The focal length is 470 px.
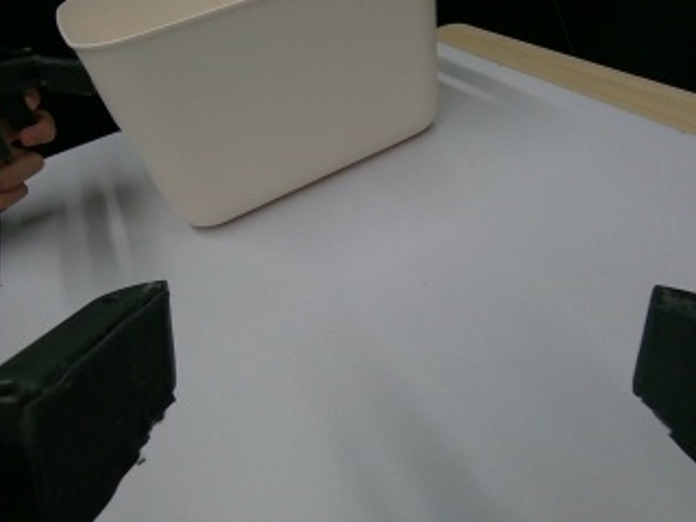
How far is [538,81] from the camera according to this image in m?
0.437

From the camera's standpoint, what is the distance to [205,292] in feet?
1.060

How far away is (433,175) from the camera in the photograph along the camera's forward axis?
36.6cm

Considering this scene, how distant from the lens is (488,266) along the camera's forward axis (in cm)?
28.7

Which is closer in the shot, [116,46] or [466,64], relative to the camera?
[116,46]

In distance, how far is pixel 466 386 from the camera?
233mm

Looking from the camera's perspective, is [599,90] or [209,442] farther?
[599,90]

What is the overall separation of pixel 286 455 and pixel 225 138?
0.209m

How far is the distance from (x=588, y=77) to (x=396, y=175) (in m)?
0.244

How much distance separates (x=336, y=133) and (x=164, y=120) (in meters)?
0.126

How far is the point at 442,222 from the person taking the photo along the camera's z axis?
324 mm

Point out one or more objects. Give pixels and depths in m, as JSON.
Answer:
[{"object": "bin", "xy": [268, 92], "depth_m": 0.321}]

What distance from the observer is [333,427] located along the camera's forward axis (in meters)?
0.232

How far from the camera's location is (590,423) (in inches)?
8.14

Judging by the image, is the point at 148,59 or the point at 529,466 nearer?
the point at 529,466

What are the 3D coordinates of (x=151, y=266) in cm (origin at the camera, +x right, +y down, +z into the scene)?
(-14.8, 0.4, 35.7)

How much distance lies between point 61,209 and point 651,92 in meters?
0.559

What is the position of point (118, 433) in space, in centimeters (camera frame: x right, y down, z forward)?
(-3.4, 2.6, 7.1)
